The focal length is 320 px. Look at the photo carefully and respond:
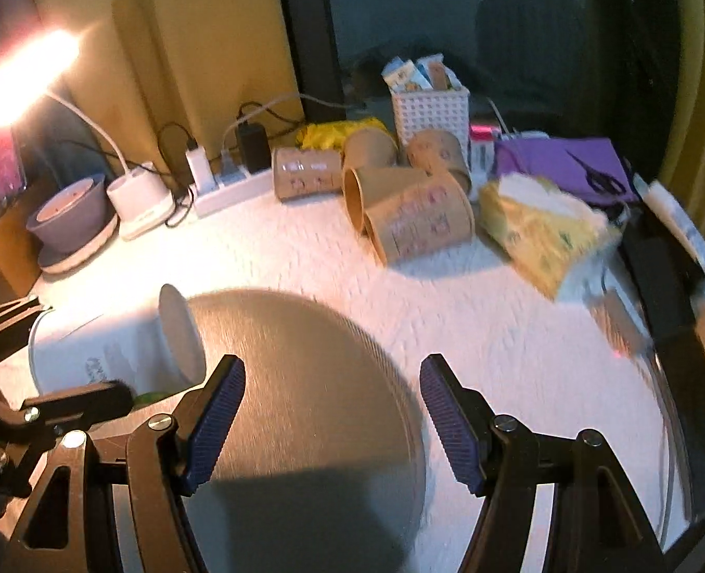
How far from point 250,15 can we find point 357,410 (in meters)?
0.47

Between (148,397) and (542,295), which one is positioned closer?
(148,397)

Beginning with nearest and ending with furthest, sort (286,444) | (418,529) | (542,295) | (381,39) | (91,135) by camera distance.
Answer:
1. (418,529)
2. (286,444)
3. (542,295)
4. (91,135)
5. (381,39)

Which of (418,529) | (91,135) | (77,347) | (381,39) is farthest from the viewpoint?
(381,39)

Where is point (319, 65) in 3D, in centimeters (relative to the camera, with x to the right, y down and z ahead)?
(-4.5, -33.9, 40.5)

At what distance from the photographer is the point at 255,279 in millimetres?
301

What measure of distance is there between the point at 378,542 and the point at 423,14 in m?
0.68

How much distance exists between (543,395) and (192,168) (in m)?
0.47

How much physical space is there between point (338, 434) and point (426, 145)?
0.31m

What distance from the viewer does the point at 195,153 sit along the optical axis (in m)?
0.38

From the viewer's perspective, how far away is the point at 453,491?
0.15m

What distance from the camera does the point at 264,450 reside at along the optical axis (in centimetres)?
18.0

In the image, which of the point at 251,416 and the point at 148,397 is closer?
the point at 148,397

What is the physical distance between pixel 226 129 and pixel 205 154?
0.200 ft

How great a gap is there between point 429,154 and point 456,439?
319 millimetres

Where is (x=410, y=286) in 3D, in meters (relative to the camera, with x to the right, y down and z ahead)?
(0.049, 0.000, 0.271)

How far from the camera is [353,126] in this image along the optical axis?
40.7 cm

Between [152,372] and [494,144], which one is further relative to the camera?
[494,144]

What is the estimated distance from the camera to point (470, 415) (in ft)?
0.27

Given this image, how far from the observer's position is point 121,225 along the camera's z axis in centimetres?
40.8

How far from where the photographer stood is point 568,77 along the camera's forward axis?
0.55 m

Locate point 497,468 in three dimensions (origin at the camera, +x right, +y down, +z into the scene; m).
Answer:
(0.037, 0.045, 0.065)

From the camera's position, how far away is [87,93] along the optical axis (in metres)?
0.28
